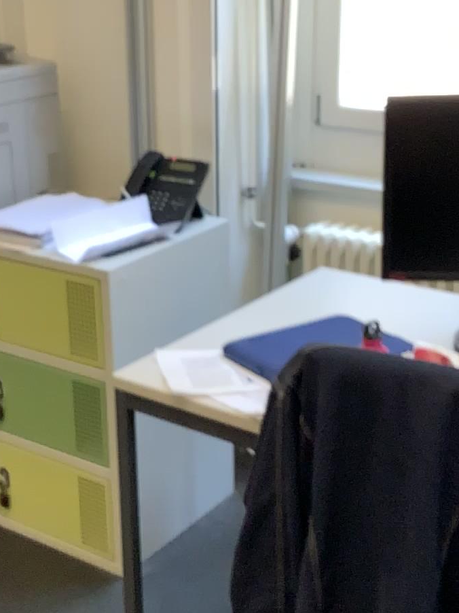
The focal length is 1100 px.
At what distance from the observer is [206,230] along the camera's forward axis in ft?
9.44

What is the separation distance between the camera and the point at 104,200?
3101 millimetres

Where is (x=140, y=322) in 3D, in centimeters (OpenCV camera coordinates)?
(-21, 4, 258)

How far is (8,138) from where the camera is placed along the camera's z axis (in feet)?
9.59

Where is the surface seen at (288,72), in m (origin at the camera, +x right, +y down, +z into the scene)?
(0.17, -0.69, 3.19)

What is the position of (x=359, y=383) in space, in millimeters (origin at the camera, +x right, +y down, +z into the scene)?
(183, 107, 1569)

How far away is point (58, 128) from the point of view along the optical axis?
3154mm

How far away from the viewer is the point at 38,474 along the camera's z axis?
112 inches

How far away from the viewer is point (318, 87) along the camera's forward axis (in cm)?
325

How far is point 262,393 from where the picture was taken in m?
2.02

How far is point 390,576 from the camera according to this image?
5.10 ft

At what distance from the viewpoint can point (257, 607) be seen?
5.80ft
